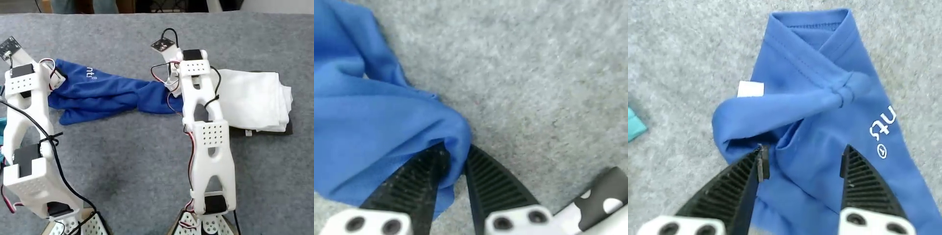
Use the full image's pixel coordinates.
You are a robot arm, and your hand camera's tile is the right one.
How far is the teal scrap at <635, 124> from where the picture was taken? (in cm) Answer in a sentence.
From the viewpoint of this photo, the teal scrap at <635, 124> is 15.3 centimetres away.

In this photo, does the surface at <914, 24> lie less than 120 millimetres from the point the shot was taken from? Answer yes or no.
No.

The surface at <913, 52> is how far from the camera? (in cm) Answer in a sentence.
The distance between the lens and the surface at <913, 52> is 19.7 centimetres.

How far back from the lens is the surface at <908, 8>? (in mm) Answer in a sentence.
Looking through the camera, the surface at <908, 8> is about 191 millimetres away.

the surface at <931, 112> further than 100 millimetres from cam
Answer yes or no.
Yes.

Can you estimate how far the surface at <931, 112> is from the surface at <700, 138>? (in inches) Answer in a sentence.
Between the surface at <700, 138> and the surface at <931, 112>, the distance is 8.1 inches.

